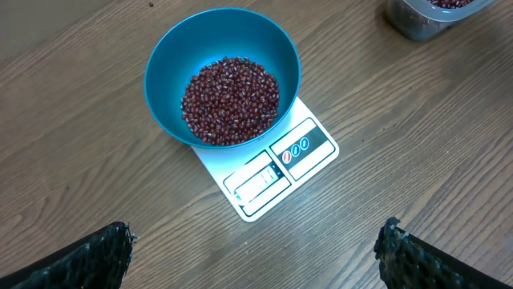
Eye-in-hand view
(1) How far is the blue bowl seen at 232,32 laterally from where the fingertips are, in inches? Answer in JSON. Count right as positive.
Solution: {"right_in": -1.2}
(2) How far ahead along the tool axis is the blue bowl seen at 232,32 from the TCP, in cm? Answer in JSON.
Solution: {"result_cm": 28.3}
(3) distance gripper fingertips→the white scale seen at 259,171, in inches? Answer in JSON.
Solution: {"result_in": 9.2}
